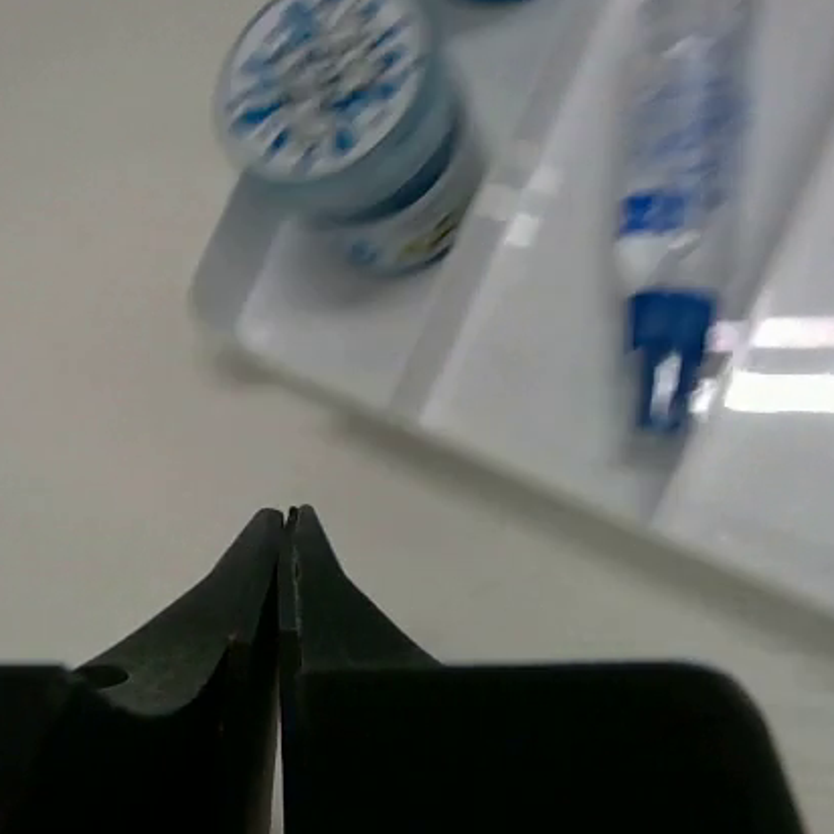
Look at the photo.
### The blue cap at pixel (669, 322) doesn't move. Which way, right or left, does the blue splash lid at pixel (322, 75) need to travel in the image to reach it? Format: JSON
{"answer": "right"}

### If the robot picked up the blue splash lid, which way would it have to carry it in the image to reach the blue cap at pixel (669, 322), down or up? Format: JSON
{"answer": "down"}

